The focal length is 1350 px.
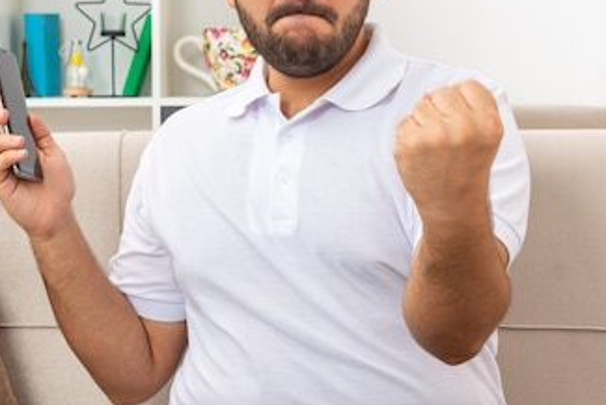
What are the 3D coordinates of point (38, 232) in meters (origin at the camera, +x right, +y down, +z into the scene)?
(-0.30, 0.03, 1.53)

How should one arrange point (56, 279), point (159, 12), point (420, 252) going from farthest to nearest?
point (159, 12) > point (56, 279) > point (420, 252)

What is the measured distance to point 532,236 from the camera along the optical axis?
1701 millimetres

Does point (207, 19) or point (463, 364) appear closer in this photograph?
point (463, 364)

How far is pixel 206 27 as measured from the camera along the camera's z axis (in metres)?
3.68

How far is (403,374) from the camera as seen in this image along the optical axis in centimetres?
144

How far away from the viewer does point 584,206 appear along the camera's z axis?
170 cm

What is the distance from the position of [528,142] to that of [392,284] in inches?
14.4

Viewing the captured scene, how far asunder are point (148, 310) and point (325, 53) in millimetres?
373

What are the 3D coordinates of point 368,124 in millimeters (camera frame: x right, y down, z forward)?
(74, -89, 1527)

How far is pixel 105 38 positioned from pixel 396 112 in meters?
2.27

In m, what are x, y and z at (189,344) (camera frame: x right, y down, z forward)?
(-0.13, 0.17, 1.59)

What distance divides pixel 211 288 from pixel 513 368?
422 millimetres

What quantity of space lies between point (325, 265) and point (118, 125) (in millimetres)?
2260

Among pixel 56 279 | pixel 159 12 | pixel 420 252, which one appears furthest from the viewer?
pixel 159 12

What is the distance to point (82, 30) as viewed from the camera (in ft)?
12.1

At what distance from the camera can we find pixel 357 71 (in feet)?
5.13

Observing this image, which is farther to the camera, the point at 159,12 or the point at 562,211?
the point at 159,12

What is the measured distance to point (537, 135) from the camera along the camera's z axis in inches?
68.5

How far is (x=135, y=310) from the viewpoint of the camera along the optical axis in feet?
5.29

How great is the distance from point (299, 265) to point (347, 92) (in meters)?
0.21

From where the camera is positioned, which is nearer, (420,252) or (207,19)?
(420,252)

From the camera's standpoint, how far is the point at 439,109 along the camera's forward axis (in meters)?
1.17
